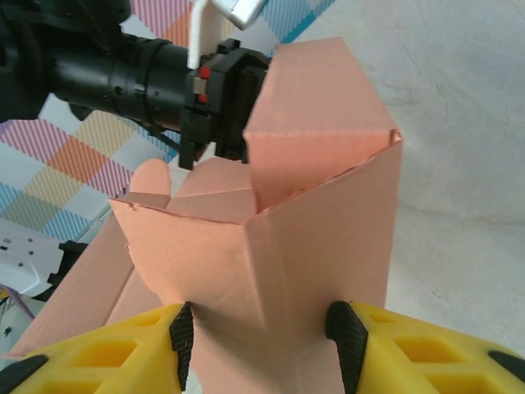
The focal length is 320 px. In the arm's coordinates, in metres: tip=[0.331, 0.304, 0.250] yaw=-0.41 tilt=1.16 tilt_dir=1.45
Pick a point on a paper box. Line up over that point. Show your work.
Paper box: at (265, 241)
Spot straight below the gripper: (263, 319)
Error right in the image ≈ 0.020 m
Error up in the image ≈ 0.006 m
Image right, in the arm's axes = (cos(yaw), sin(yaw)) = (cos(-0.41), sin(-0.41)) = (0.917, -0.399)
Image up, in the arm's axes = (-sin(yaw), cos(yaw)) = (0.399, 0.917)
Move = error right × image right + error up × image up = 0.020 × (0.917, -0.399) + 0.006 × (0.399, 0.917) = (0.021, -0.002) m
Target = tip + move = (0.331, 0.304) + (0.021, -0.002) = (0.352, 0.302) m
Distance to move = √(0.021² + (-0.002)²) = 0.021 m
Lined up already (within 0.02 m)? 0.021 ≥ 0.02, so no
